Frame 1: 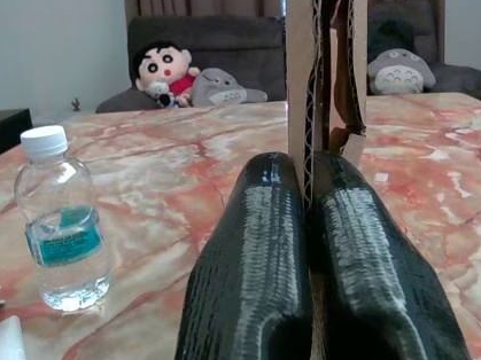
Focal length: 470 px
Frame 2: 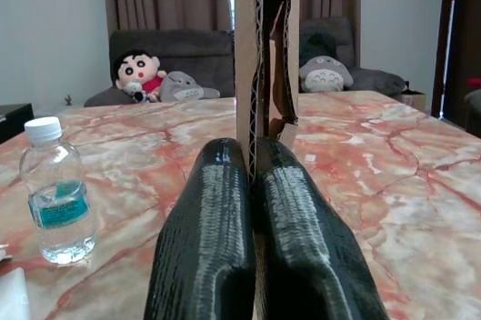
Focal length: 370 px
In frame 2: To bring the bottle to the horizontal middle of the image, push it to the right.
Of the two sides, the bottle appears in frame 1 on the left.
